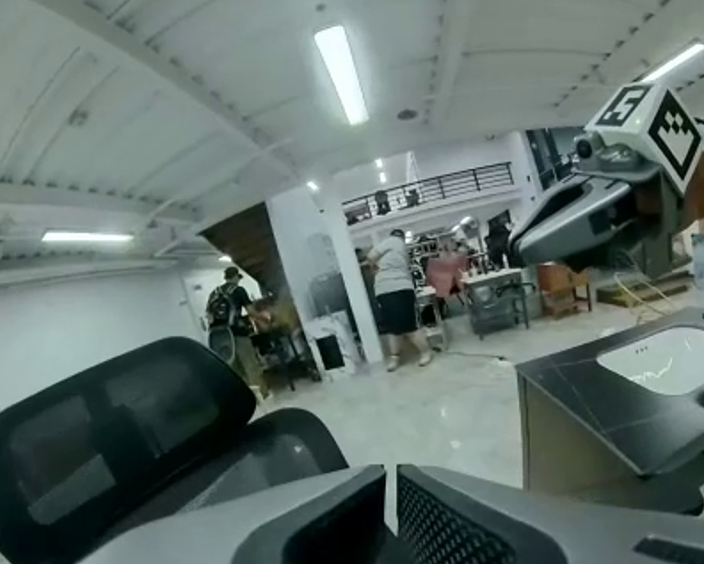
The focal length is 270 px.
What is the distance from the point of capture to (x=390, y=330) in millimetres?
3165

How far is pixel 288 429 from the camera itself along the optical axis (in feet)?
1.251

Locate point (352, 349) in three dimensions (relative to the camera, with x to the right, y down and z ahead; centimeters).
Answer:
(0.2, 91.1, 353.2)

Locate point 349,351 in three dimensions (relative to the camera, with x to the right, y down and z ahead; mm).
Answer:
(-45, 903, 3410)

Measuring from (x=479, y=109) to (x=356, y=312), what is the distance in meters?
3.205

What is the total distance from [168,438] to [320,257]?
15.379 feet

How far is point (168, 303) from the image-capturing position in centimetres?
447.6

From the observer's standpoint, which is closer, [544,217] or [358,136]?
[544,217]

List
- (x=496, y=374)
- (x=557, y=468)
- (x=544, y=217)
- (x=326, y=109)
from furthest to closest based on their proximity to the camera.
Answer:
1. (x=326, y=109)
2. (x=496, y=374)
3. (x=557, y=468)
4. (x=544, y=217)

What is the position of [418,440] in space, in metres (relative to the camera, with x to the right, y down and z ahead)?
(0.439, 1.069, 1.563)

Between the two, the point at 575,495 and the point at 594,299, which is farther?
the point at 594,299

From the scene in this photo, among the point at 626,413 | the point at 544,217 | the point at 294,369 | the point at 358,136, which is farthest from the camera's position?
the point at 294,369

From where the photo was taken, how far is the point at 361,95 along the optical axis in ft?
6.760

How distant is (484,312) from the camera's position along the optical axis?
11.090ft

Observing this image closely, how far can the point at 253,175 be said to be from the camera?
11.491ft

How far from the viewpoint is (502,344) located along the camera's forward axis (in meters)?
2.753

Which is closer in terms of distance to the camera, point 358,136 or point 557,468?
point 557,468

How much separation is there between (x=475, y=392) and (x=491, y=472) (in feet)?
3.064

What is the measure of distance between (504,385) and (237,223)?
445.5 centimetres

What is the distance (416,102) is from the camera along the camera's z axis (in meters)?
2.845

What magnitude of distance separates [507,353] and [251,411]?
2.797m

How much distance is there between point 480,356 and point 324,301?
2.367 metres

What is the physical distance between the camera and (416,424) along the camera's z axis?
69.68 inches
